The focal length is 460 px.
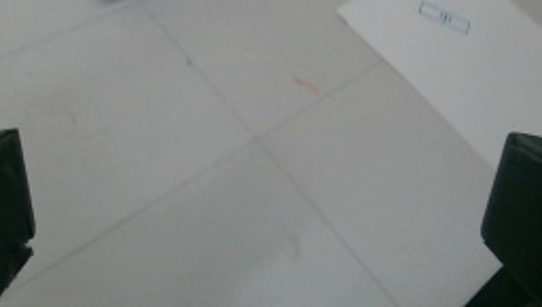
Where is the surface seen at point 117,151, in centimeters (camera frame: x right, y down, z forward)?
(-6.3, -0.1, 18.4)

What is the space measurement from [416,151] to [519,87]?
0.08 metres

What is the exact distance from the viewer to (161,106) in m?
0.20

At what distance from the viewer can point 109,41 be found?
8.24 inches

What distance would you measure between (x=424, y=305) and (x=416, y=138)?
0.08 metres

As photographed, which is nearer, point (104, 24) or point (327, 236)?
point (327, 236)

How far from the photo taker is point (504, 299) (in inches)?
7.65

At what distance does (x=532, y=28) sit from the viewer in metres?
0.29

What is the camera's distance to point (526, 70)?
10.68 inches

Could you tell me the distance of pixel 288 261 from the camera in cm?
18.1

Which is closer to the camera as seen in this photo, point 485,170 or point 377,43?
point 485,170

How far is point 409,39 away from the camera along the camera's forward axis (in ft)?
0.85

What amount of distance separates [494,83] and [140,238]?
0.20m

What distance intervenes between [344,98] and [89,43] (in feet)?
0.40

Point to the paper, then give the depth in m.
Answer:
[496, 70], 0.265 m

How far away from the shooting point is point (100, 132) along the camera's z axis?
0.19 metres

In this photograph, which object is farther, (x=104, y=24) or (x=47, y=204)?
(x=104, y=24)

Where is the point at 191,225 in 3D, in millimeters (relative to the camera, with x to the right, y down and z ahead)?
(-31, 28, 177)
